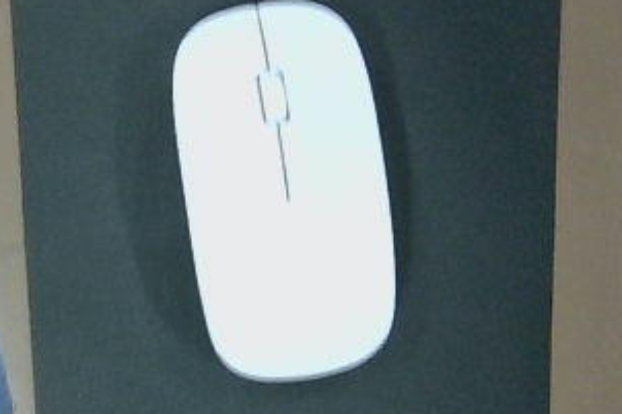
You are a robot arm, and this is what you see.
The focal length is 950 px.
Work out how long the mouse at column 274, row 120 is. Answer: 11.2 cm.
Quick check: width of the mouse at column 274, row 120? Answer: 5.7 cm.
Find the depth of the mouse at column 274, row 120. Answer: 26.8 cm.
